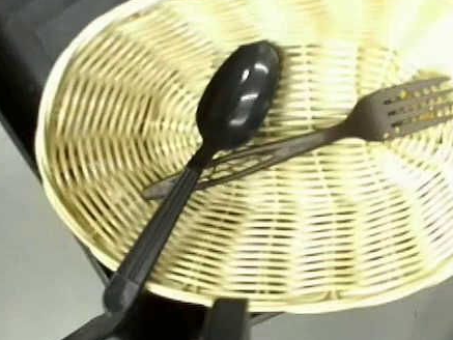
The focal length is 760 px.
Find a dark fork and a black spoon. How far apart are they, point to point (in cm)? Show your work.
Dark fork: at (409, 107), depth ≈ 38.3 cm
Black spoon: at (234, 102), depth ≈ 39.3 cm
Gap in the image plane ≈ 9.0 cm
Depth gap = 39.3 - 38.3 = 1.0 cm
Total distance = √(gap in the image plane² + depth gap²) = √(9.0² + 1.0²) = 9.1 cm
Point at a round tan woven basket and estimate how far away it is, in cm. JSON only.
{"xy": [349, 226], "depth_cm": 40.6}
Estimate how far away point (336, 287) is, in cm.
38.7
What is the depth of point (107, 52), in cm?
36.5
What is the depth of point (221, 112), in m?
0.396
